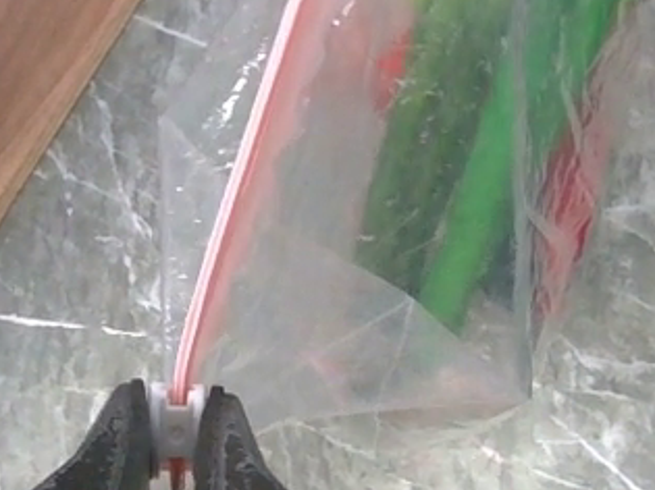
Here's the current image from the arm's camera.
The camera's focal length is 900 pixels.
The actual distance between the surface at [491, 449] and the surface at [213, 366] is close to 28 cm.
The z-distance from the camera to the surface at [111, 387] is 48 cm.
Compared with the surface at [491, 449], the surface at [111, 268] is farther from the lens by 10 cm.
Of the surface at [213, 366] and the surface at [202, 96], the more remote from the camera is the surface at [202, 96].
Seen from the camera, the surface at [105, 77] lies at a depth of 55 cm.
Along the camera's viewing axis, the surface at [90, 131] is 54 cm out.
